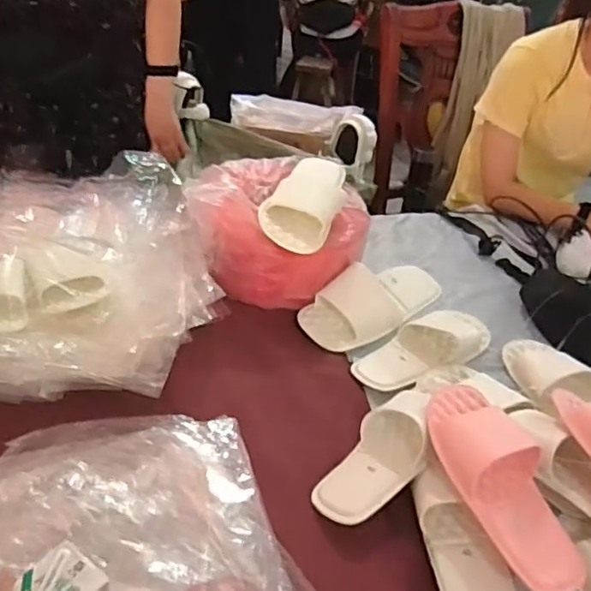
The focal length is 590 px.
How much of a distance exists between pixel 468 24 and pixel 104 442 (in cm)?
127.4

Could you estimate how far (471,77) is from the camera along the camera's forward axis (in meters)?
1.456

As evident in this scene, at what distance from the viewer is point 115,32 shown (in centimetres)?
121.5

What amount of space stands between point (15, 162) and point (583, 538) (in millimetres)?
1298

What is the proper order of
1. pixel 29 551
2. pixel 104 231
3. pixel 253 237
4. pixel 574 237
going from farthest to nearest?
pixel 574 237 → pixel 104 231 → pixel 253 237 → pixel 29 551

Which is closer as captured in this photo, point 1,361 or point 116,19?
point 1,361

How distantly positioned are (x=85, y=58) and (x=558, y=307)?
1.030 metres

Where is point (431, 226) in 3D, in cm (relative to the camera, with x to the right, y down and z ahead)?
(25.5, -13.0, 110.1)

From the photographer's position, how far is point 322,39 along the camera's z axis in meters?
2.313

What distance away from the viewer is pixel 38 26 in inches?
43.77

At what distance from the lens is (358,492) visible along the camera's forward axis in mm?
648

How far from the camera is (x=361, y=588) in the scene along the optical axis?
583 mm

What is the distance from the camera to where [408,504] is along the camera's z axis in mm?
644

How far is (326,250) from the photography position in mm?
873

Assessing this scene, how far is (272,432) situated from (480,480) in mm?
250

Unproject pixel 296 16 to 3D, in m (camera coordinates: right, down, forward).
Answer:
(0.005, -1.096, 2.302)

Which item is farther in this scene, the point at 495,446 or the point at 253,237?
the point at 253,237

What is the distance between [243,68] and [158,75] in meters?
1.152

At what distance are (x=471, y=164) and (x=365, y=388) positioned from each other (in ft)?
2.450

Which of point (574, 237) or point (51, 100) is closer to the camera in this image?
point (574, 237)

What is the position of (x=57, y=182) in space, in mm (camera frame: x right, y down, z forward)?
(-412, -197, 1016)

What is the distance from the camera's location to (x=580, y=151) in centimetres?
118.7

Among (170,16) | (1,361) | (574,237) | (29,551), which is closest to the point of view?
(29,551)
